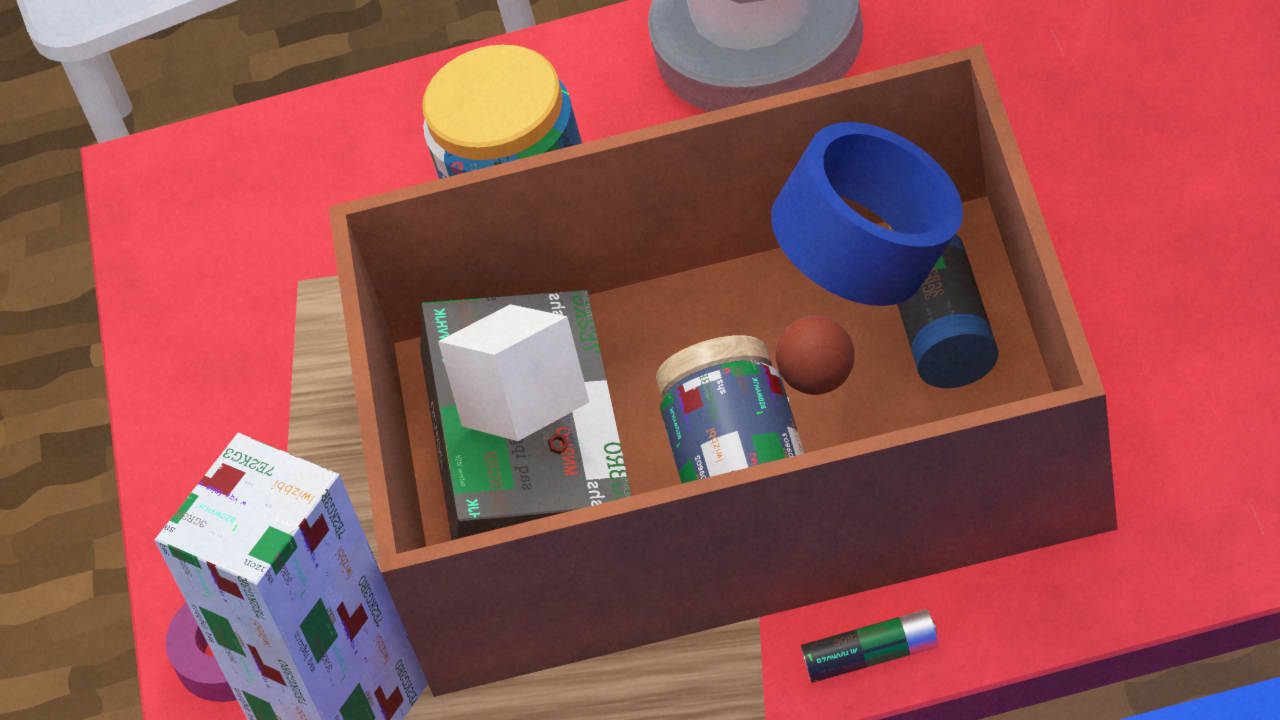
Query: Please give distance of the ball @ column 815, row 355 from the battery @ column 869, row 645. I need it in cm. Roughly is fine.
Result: 16
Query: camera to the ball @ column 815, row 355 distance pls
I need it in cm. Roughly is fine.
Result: 162
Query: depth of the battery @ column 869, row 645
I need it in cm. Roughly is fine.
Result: 159
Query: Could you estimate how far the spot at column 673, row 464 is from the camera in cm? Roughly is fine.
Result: 170
